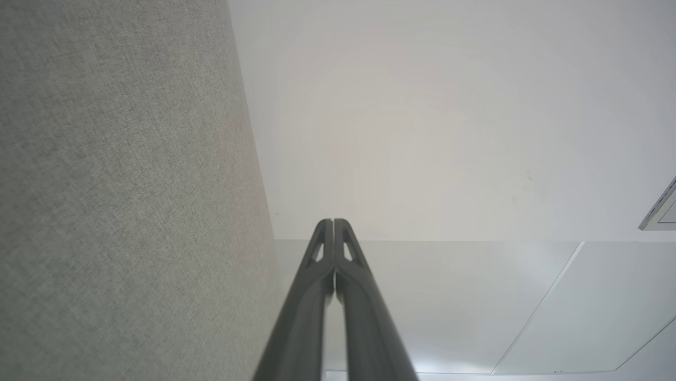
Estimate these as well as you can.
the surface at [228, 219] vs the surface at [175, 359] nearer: the surface at [175, 359]
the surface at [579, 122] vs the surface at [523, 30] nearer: the surface at [523, 30]
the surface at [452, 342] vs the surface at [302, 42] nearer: the surface at [302, 42]
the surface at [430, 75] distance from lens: 49.8 centimeters
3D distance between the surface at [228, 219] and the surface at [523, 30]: 56.3 centimeters
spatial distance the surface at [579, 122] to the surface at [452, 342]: 92.9 centimeters
